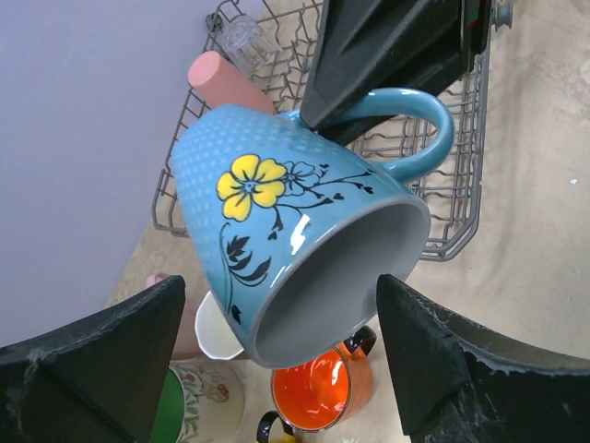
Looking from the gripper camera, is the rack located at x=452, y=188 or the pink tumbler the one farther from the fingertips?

The pink tumbler.

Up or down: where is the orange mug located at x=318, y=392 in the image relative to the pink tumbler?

Down.

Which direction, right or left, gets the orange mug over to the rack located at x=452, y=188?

Right.

